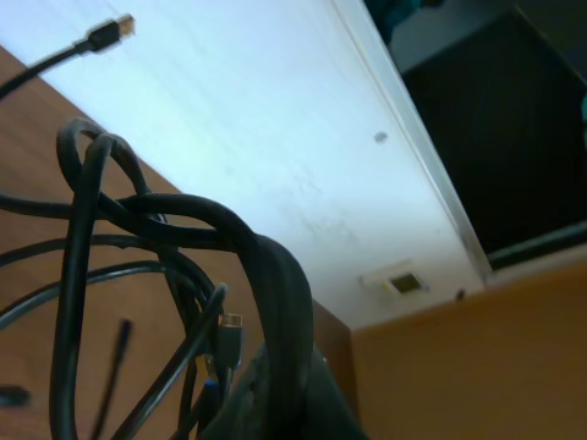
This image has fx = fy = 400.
Q1. What's the 3D distance pixel (448,241) to pixel (319,286) in millimeters?
A1. Approximately 305 millimetres.

Q2. Depth of pixel (319,286) from the viewer in millimeters?
A2. Approximately 935 millimetres.

Q3. Given pixel (135,380) and pixel (417,218), return the one closer to the camera.
A3. Pixel (135,380).

Q4. Estimate the camera's range to pixel (448,241). (in millimeters)
A4. Approximately 815 millimetres.

Q5. Pixel (289,73) further away than pixel (454,215)? Reply YES or NO.
A5. NO.

